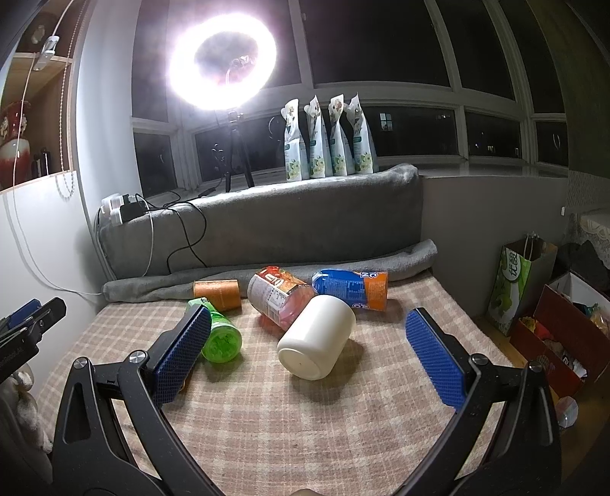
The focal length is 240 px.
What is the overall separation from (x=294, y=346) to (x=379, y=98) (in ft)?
4.09

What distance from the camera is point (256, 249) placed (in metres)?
0.49

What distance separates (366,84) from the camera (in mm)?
1023

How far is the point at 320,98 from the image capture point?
1.04 metres

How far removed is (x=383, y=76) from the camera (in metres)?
1.01

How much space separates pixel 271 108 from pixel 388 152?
2.198 ft

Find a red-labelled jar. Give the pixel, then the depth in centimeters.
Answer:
[280, 298], 32.4 centimeters

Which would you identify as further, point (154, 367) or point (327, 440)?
point (327, 440)

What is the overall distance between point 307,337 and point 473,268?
517 mm

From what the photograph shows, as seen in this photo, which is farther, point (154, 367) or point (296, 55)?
point (296, 55)

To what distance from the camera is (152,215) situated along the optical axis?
46.6 cm

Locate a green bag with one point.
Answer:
(514, 289)

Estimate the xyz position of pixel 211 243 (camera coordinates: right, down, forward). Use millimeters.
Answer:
(-208, 4, 480)

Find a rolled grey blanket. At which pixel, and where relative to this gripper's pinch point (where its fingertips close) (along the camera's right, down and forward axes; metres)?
[232, 271], offset (-0.157, 0.027, 0.343)

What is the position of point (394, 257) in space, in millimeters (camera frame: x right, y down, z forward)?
(172, 32, 437)

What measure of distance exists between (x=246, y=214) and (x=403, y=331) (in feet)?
1.18

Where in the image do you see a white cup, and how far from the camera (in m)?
(316,337), 0.247 m

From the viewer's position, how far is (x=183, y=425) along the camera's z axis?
187 millimetres

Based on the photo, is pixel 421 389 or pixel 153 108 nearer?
pixel 421 389

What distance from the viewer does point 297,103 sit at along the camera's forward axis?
1.711ft

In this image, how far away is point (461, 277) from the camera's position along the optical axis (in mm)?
517
